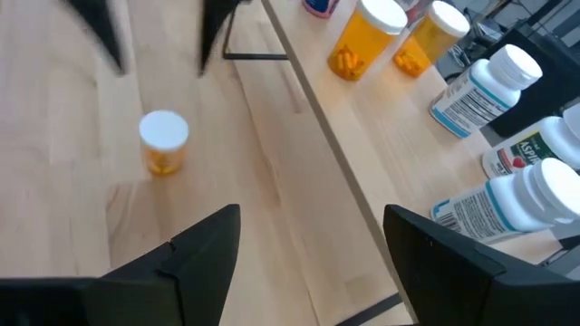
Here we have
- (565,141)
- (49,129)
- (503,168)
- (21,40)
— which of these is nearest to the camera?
(565,141)

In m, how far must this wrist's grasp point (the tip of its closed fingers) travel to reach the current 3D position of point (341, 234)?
0.28

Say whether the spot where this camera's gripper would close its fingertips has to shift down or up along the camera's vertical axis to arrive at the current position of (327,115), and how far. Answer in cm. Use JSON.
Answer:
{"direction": "up", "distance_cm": 6.0}

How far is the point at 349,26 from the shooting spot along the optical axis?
0.25 meters

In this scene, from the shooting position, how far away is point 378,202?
0.720ft

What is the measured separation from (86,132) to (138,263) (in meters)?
0.32

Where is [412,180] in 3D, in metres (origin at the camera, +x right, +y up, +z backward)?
(0.104, -0.013, -0.244)

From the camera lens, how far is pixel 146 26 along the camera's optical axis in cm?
42.0

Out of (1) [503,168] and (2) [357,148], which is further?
(1) [503,168]

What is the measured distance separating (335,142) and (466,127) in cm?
15.2

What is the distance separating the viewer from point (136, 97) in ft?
1.18

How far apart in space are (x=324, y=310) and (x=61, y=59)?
42.2 cm

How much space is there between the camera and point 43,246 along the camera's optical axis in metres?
0.26

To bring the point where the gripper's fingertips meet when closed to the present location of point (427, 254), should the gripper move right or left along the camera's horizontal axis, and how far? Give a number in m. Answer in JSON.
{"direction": "right", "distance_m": 0.028}

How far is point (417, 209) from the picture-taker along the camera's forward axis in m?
0.23

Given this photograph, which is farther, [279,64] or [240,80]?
[279,64]

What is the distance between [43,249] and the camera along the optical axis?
25.6 centimetres

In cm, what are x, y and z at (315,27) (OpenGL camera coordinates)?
(3.0, 14.4, -30.7)

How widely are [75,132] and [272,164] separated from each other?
0.22m

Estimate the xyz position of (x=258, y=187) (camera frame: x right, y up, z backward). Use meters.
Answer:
(-0.035, -0.028, -0.359)

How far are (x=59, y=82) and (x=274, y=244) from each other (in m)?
0.31

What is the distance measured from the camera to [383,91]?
29.6 cm

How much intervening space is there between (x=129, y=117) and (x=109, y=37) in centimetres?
16.7

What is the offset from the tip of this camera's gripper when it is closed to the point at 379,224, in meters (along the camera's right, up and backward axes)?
(0.056, -0.025, -0.104)

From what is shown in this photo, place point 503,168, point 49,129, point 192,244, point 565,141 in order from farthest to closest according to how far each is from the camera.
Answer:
1. point 49,129
2. point 503,168
3. point 565,141
4. point 192,244

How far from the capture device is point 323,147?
0.43m

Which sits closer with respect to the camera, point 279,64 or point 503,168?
point 503,168
